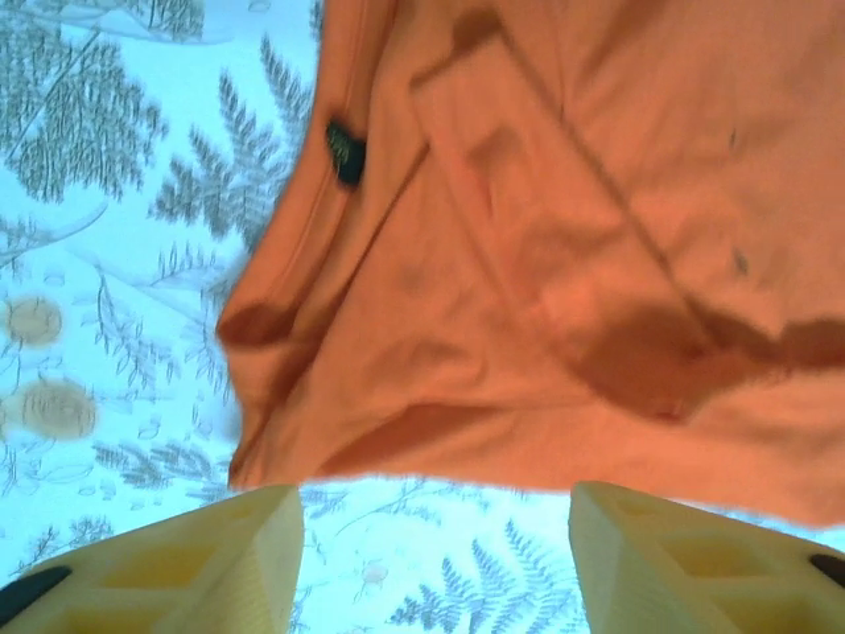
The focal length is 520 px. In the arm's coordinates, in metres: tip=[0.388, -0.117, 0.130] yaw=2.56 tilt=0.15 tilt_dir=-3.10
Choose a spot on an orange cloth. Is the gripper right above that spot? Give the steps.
Orange cloth: pixel (576, 278)
Going straight down, the gripper lands at: (400, 312)
Offset right in the picture ≈ 0.066 m
Offset up in the picture ≈ 0.009 m
Picture right, in the arm's axes = (cos(yaw), sin(yaw)) = (cos(2.56), sin(2.56)) = (-0.836, 0.549)
Picture up, in the arm's axes = (-sin(yaw), cos(yaw)) = (-0.549, -0.836)
Move = offset right × picture right + offset up × picture up = 0.066 × (-0.836, 0.549) + 0.009 × (-0.549, -0.836) = (-0.060, 0.029) m
New position = tip + move = (0.388, -0.117) + (-0.060, 0.029) = (0.328, -0.088) m
Distance to move = √((-0.060)² + 0.029²) = 0.067 m
Lined up (within 0.02 m)? 0.067 ≥ 0.02, so no
